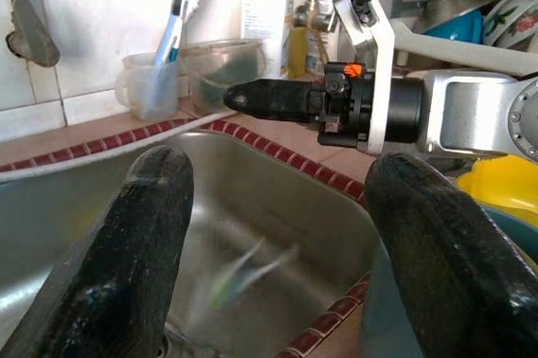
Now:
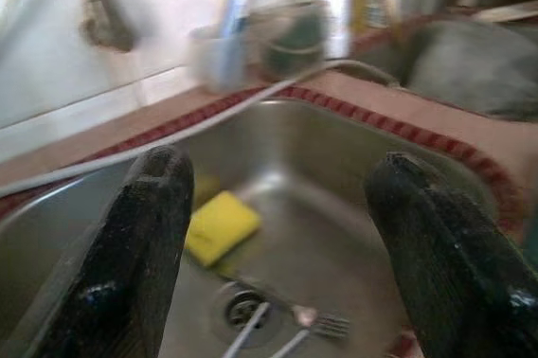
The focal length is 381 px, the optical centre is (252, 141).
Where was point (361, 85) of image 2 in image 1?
[288, 126]
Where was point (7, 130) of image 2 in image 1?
out of view
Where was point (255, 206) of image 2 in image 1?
hidden
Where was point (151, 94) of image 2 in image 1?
[75, 113]
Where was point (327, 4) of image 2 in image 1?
[263, 46]
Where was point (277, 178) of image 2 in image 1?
[200, 211]
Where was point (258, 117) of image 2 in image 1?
[185, 147]
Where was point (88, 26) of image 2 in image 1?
[13, 38]
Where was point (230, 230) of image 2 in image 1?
hidden
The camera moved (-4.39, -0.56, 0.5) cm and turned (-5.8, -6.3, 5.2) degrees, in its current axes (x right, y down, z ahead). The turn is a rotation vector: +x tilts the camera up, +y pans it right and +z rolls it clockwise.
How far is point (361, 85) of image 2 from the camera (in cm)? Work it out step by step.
In image 1: (288, 126)
Lens distortion: small
Corrected for the turn = (288, 126) rotated by (5.8, 6.3, -5.2) degrees = (328, 81)
Shift in x = 328 - 361 = -33 px
Pixels from centre = 328 - 252 = 76 px
Depth = (focal length * move right - pixels from centre * move ahead) / shift = (381 * (-4.39) - 76 * 0.5) / (-33) = (-1672.59 - 38) / (-33) = -1710.59 / (-33) = 51.8 cm
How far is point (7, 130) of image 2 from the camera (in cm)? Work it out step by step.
In image 1: out of view, so can't triangulate
Estimated depth: about 40.8 cm
